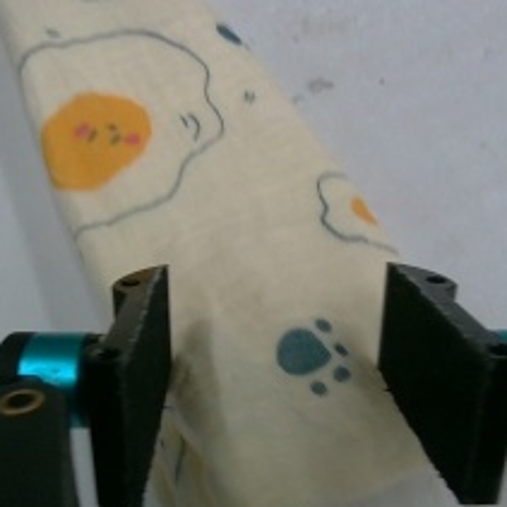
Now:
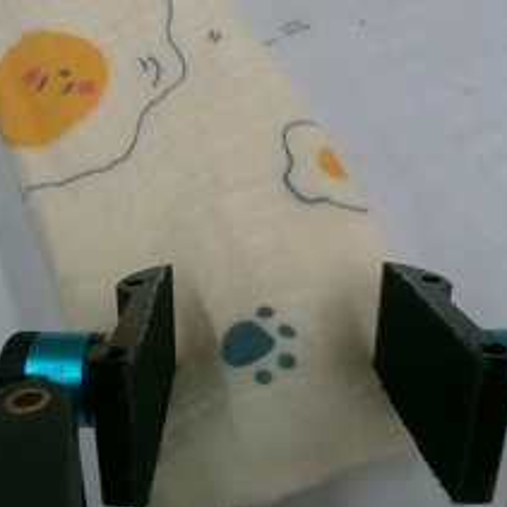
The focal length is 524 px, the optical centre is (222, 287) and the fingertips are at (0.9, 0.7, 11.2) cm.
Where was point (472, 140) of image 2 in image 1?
[488, 191]
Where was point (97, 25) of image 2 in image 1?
[141, 87]
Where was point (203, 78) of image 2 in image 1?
[239, 133]
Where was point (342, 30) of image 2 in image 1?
[363, 88]
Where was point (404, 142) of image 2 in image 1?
[425, 193]
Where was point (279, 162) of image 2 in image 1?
[315, 207]
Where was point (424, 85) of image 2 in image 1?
[441, 139]
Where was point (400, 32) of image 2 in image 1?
[417, 90]
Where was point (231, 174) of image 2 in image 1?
[270, 214]
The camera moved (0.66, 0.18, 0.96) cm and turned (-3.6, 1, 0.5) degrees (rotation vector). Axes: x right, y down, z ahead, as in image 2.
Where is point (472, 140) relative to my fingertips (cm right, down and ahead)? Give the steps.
Match in image 1: (488, 191)
Lens distortion: small
Without the rotation = (488, 191) rotated by (3.6, -1, -0.5) degrees = (479, 155)
Disparity in y = 155 - 140 = 15 px
Pixels from centre = 155 - 287 = -132 px
Depth = (focal length * move down - pixels from centre * move ahead) / disparity = (524 * 0.18 - (-132) * 0.96) / 15 = (94.32 - (-126.72)) / 15 = 221.04 / 15 = 14.7 cm
Right of the camera = (x - centre x) * depth / focal length = (472 - 222) * 14.7 / 524 = 7.0 cm
Down from the camera = (y - centre y) * depth / focal length = (140 - 287) * 14.7 / 524 = -4.1 cm
From the fingertips = (right, down, depth) - fingertips = (7.0, -4.1, 14.7) - (0.9, 0.7, 11.2) = (6.1, -4.8, 3.5) cm
Between the fingers? no
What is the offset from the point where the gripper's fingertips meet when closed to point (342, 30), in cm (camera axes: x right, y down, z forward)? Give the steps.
Match in image 1: (363, 88)
Lens distortion: small
Without the rotation = (363, 88) rotated by (3.6, -1, -0.5) degrees = (355, 49)
Disparity in y = 49 - 30 = 19 px
Pixels from centre = 49 - 287 = -238 px
Depth = (focal length * move down - pixels from centre * move ahead) / disparity = (524 * 0.18 - (-238) * 0.96) / 19 = (94.32 - (-228.48)) / 19 = 322.8 / 19 = 17.0 cm
Right of the camera = (x - centre x) * depth / focal length = (342 - 222) * 17.0 / 524 = 3.9 cm
Down from the camera = (y - centre y) * depth / focal length = (30 - 287) * 17.0 / 524 = -8.3 cm
From the fingertips = (right, down, depth) - fingertips = (3.9, -8.3, 17.0) - (0.9, 0.7, 11.2) = (3.0, -9.0, 5.8) cm
Between the fingers? no
